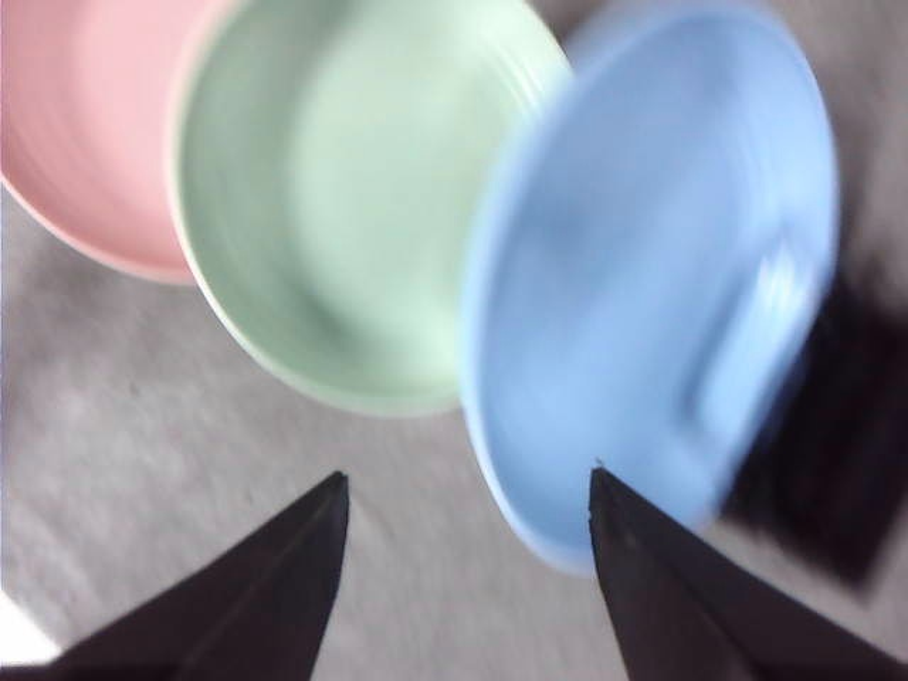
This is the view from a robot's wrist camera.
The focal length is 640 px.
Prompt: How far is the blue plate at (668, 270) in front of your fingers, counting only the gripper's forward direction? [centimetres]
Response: Approx. 14.4 centimetres

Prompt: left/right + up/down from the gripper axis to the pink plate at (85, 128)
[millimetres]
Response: Left: 202 millimetres, then up: 53 millimetres

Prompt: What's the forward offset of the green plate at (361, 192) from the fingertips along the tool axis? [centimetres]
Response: Approx. 19.9 centimetres

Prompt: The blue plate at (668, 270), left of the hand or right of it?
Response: Right

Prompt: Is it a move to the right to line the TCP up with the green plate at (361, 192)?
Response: Nope

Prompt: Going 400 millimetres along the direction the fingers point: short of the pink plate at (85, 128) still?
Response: Nope

